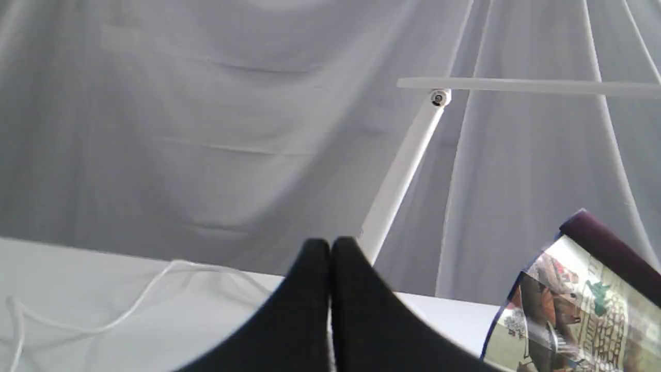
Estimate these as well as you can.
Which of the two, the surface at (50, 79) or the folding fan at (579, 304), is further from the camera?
the surface at (50, 79)

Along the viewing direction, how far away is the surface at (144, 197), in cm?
152.8cm

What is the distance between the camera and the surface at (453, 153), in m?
1.424m

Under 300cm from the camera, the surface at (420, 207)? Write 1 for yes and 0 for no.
1

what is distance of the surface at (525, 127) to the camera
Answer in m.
1.386m

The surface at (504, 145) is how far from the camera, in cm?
140.3cm

